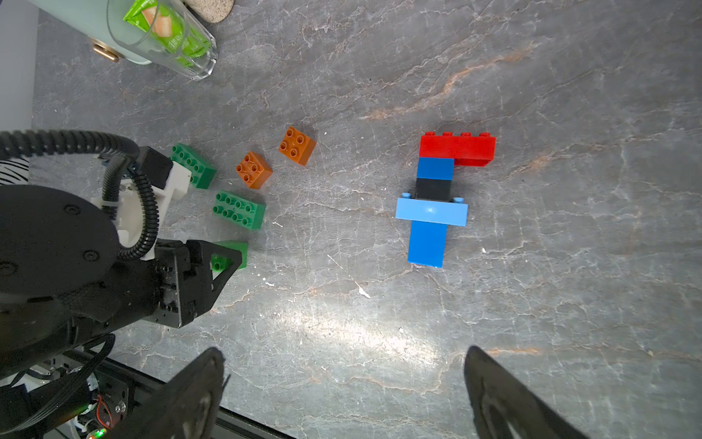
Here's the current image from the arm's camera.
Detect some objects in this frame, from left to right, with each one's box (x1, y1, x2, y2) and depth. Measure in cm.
clear drinking glass: [107, 0, 218, 80], 29.3 cm
green snack packet: [124, 0, 211, 67], 32.2 cm
orange toy brick: [236, 151, 272, 189], 30.4 cm
orange toy brick: [279, 126, 316, 166], 29.0 cm
blue toy brick: [396, 198, 468, 226], 22.7 cm
blue toy brick: [408, 221, 447, 268], 23.4 cm
black toy brick: [415, 178, 452, 202], 23.0 cm
blue toy brick: [417, 157, 454, 180], 23.2 cm
red toy brick: [419, 132, 496, 167], 22.4 cm

